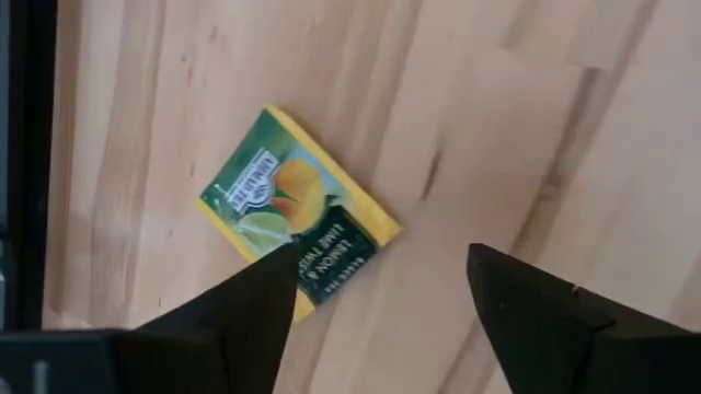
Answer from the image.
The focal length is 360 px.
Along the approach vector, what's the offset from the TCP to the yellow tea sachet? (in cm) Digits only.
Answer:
4.8
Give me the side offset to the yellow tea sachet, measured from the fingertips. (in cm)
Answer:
left by 4.2
